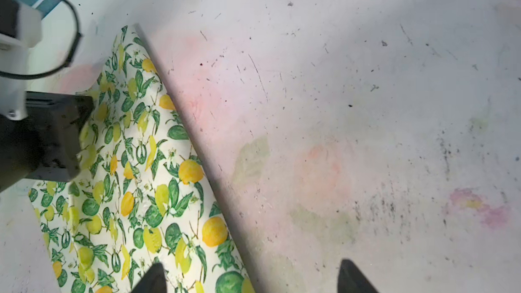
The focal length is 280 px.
would 8 in of forward travel leave the gripper short of the fabric at (135, 214)
1) Yes 2) No
-> 2)
Estimate how far the fabric at (135, 214) sits to the left or right of the gripper tips.
1) right 4.5 in 2) left 4.5 in
-> 2)
